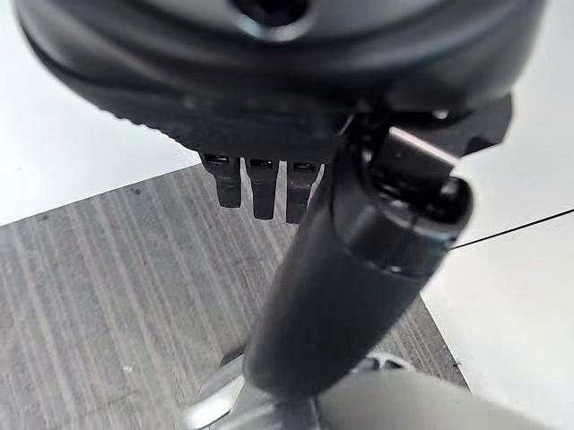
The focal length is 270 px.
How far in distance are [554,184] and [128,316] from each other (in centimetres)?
76.8

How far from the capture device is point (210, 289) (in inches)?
24.60

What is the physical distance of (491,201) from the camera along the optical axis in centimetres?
40.9

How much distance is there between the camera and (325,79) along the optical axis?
0.048 metres

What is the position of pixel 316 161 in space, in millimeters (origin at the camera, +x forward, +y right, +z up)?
(79, 5, 19)

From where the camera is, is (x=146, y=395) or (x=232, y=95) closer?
(x=232, y=95)

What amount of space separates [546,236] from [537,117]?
0.509 ft

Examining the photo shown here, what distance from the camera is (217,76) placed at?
0.049m

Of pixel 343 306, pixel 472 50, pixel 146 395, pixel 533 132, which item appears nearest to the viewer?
pixel 472 50

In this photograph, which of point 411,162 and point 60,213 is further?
point 60,213

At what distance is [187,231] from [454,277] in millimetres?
596

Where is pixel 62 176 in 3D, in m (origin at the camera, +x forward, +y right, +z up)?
(0.557, -0.483, 0.101)

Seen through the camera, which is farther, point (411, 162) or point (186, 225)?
point (186, 225)

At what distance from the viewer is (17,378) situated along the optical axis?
54.7 centimetres

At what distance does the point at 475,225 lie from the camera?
0.456m

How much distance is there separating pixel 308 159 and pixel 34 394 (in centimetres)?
80.0

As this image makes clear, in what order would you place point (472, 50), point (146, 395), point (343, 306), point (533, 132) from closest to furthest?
point (472, 50) → point (343, 306) → point (533, 132) → point (146, 395)

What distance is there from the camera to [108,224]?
2.068 ft

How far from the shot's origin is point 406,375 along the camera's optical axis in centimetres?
10.5

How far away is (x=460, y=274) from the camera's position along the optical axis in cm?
54.4

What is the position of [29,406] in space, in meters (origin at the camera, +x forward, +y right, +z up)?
(0.537, -0.544, -0.364)

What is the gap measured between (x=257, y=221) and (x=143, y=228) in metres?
0.261

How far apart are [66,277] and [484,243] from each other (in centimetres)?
83.0
